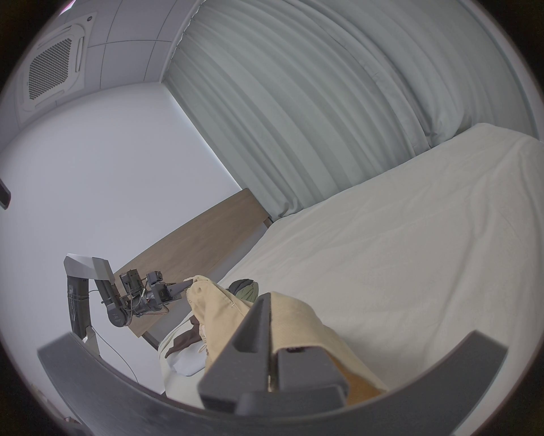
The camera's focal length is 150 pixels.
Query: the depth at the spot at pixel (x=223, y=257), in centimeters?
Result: Approximately 110.7 centimeters.
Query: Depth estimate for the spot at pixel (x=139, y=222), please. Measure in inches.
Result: Its depth is about 33.6 inches.
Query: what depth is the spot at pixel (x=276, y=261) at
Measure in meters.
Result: 0.734 meters.
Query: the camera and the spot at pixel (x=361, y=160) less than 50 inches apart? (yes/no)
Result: Yes
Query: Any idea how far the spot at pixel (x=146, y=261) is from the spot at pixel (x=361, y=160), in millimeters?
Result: Close to 1595 millimeters.
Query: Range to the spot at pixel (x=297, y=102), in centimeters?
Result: Roughly 87.2 centimeters from the viewpoint.
